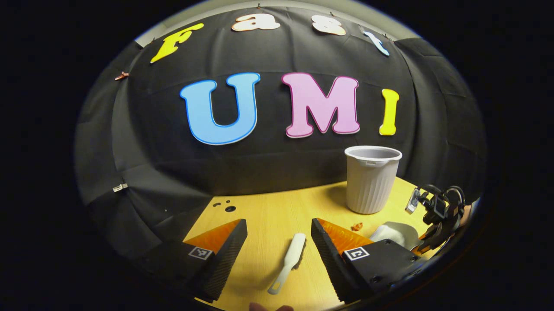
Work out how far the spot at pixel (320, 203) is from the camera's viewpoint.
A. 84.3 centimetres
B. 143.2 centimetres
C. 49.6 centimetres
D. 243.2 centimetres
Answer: C
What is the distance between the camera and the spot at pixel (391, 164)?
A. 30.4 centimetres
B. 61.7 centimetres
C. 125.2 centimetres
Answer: A
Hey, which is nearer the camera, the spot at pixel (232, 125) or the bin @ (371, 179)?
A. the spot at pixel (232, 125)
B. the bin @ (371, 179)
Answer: B
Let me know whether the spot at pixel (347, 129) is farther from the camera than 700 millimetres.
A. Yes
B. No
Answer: B
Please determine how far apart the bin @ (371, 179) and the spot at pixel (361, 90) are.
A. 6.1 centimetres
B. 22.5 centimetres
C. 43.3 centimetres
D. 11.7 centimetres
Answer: C
